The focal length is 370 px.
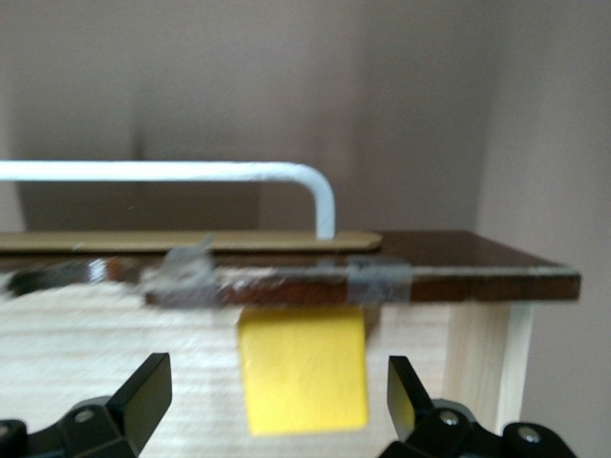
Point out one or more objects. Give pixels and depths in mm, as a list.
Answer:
- block (303,371): 144 mm

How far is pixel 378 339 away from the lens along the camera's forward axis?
196mm

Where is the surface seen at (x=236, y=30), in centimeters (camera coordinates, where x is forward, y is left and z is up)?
(25.9, 5.1, 14.2)

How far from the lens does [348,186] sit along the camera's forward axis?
0.29m

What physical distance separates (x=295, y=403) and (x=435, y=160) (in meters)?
0.21

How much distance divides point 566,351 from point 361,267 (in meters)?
0.32

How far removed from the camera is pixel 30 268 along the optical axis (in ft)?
0.40

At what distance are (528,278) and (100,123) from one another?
0.944ft

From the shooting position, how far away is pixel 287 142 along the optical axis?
27.9 cm

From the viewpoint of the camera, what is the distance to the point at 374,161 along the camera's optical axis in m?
0.28

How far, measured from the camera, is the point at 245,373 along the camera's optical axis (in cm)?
14.4

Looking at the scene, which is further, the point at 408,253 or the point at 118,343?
the point at 118,343

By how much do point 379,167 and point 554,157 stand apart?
5.46 inches

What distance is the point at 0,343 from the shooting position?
0.603ft

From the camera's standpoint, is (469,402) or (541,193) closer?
(469,402)

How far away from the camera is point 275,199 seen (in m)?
0.29

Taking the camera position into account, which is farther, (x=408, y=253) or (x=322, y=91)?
(x=322, y=91)

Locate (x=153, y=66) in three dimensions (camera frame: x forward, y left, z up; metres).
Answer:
(0.263, 0.111, 0.118)
